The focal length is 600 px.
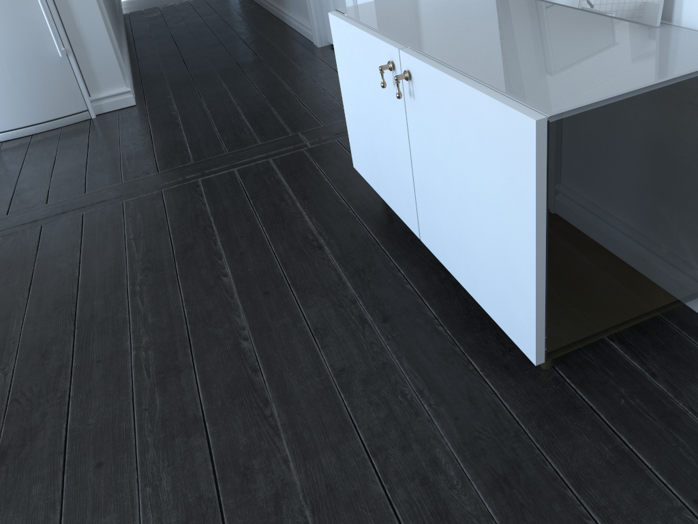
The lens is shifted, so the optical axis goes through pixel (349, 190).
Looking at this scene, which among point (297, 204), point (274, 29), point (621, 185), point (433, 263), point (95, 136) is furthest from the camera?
point (621, 185)

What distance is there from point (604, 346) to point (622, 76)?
7022 mm

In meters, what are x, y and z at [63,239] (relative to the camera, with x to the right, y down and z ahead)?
(-1.18, 0.20, 2.48)

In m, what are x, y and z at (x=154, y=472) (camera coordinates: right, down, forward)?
(-0.46, 0.67, 1.42)

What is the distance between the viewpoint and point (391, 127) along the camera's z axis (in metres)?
1.82

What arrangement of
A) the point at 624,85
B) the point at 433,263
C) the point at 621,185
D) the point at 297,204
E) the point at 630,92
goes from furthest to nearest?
the point at 621,185 > the point at 624,85 > the point at 630,92 > the point at 297,204 > the point at 433,263

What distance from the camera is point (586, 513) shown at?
3.89 feet

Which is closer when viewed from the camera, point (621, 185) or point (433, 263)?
point (433, 263)

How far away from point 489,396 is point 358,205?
1.04m

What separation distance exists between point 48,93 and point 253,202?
192cm

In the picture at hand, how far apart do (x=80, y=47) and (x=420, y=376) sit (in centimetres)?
310

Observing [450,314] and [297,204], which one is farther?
[297,204]

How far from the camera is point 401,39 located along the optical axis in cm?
602

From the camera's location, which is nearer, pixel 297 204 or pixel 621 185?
pixel 297 204

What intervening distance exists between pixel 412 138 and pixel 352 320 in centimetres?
56

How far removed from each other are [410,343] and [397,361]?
72 mm

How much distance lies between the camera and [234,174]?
2.78 m

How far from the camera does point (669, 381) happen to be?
4.67 ft

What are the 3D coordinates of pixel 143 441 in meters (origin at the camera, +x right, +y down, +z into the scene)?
(-0.52, 0.63, 1.51)

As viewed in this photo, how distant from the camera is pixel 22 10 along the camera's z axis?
341 cm

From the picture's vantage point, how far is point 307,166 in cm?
273

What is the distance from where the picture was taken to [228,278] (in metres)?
2.07

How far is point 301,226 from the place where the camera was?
229 cm
